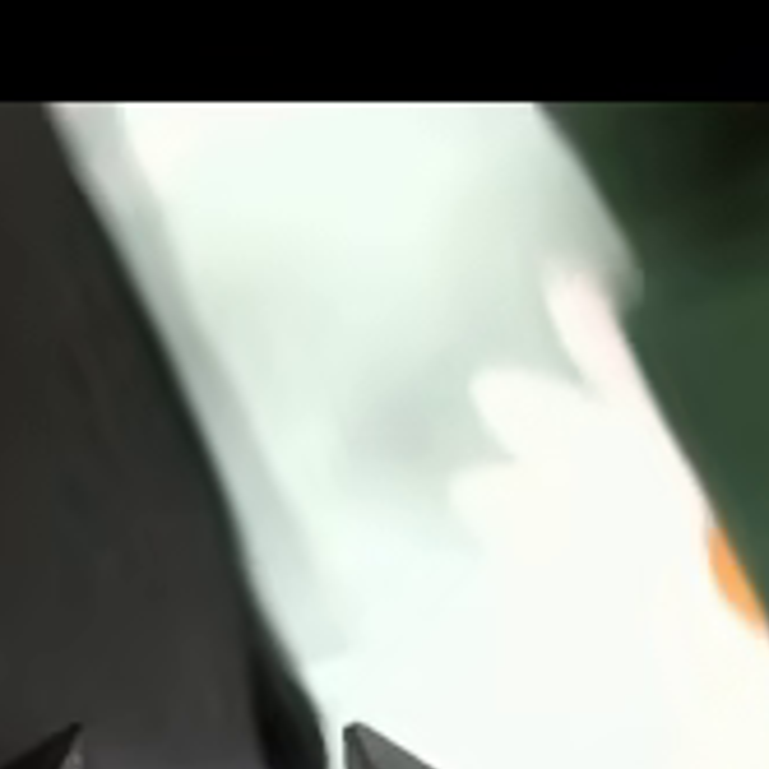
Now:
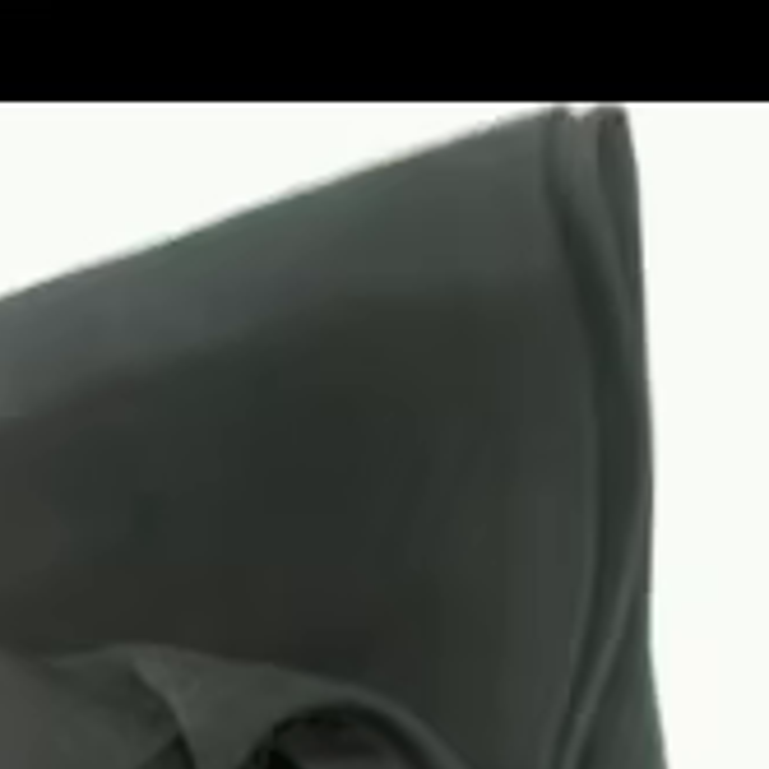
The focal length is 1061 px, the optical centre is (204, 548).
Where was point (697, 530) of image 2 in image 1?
out of view
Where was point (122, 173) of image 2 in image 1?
out of view
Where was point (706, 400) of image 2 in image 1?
out of view
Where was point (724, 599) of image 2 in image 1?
out of view
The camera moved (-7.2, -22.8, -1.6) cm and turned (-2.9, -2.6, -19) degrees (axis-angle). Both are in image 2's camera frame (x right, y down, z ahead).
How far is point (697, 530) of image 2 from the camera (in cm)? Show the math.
Match in image 1: out of view, so can't triangulate
Depth by eye ≈ 18.1 cm
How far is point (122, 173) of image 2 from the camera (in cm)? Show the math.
Match in image 1: out of view, so can't triangulate
Depth by eye ≈ 25.1 cm
